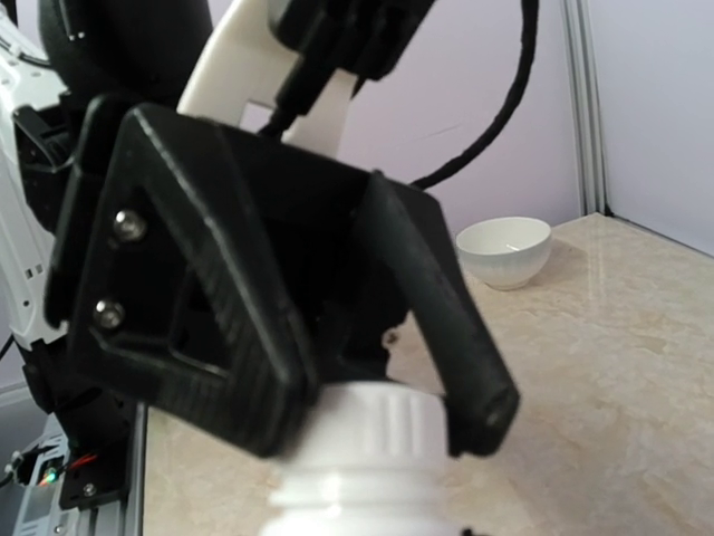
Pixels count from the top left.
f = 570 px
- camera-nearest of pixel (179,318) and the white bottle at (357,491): The white bottle at (357,491)
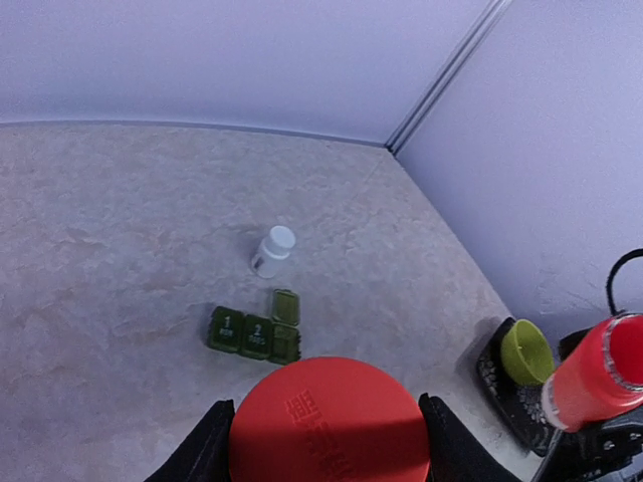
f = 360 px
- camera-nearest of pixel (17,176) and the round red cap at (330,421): The round red cap at (330,421)
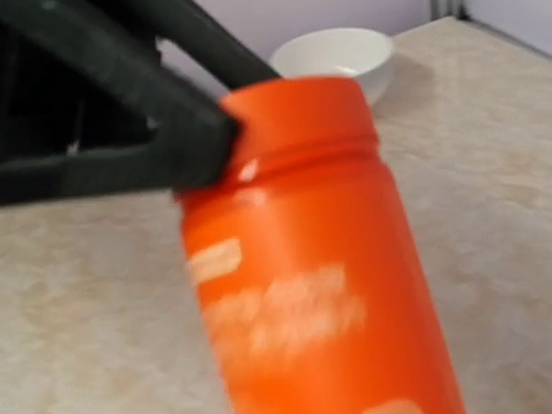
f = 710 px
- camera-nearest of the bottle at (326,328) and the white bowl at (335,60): The bottle
